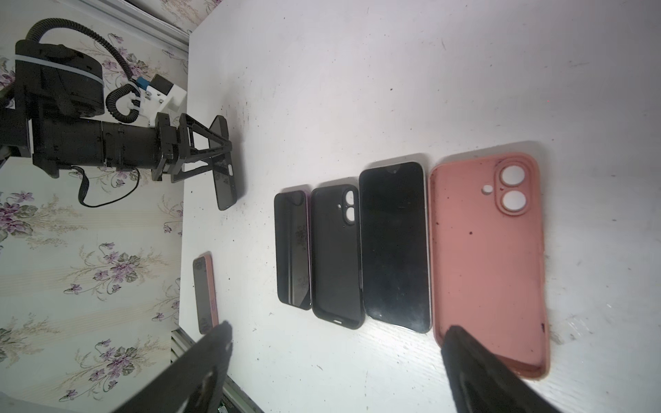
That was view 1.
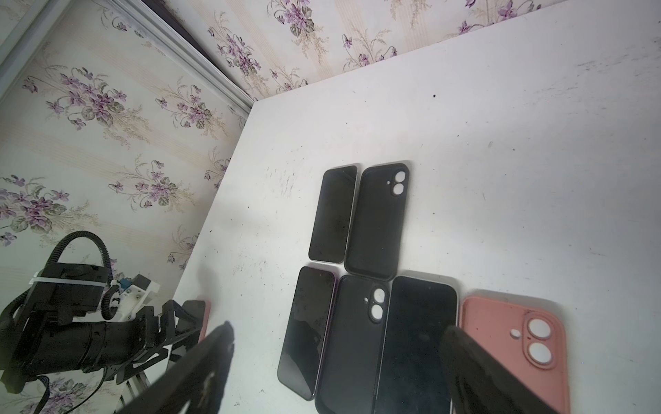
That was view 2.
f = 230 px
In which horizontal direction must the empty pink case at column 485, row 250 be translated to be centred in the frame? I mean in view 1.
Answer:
Left.
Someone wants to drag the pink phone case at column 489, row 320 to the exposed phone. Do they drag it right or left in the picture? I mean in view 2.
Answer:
Left.
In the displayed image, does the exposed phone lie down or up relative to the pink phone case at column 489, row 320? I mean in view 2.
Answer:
Up.
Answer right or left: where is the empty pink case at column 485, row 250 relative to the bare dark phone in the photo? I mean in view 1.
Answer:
Right.
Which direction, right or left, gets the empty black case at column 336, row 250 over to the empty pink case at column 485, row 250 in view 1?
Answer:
Right.
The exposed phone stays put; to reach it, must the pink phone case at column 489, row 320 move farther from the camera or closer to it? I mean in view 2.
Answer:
Farther.
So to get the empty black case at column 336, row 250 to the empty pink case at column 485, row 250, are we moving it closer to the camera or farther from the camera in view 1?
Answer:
Closer.
